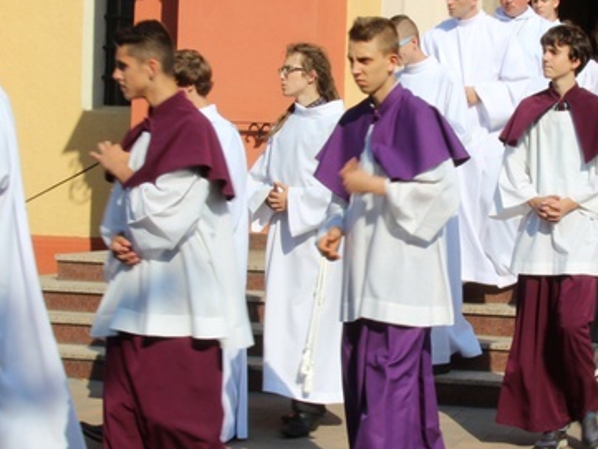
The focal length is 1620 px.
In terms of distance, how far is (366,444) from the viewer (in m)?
6.34

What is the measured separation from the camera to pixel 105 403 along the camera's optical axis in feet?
19.9

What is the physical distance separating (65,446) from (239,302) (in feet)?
4.80

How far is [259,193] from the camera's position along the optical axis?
28.8ft

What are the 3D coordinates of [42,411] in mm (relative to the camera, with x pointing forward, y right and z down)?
(7394, -1156, 843)

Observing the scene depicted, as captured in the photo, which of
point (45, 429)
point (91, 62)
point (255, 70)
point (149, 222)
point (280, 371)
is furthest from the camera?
point (91, 62)

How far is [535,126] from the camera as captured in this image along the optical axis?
8.18 meters

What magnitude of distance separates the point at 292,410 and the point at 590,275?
196 centimetres

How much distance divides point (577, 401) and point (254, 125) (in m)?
5.07

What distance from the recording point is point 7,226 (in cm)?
726

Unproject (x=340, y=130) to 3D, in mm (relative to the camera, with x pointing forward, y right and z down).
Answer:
(6846, 175, -400)

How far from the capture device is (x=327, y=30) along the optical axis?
12.7m

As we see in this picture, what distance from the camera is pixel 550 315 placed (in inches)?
318

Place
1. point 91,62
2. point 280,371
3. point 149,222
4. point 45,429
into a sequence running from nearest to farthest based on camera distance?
point 149,222
point 45,429
point 280,371
point 91,62

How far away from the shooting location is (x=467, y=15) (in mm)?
10617

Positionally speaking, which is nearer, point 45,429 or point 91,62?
point 45,429

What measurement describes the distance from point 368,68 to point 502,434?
2798 millimetres

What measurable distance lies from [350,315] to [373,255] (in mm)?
259

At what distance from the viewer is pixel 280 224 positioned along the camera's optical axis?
8719 mm

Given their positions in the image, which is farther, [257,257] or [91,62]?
[91,62]

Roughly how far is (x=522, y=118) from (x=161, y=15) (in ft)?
19.9

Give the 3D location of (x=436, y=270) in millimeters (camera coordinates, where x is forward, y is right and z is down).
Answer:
(6551, 558, 189)

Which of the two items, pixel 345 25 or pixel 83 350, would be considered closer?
pixel 83 350
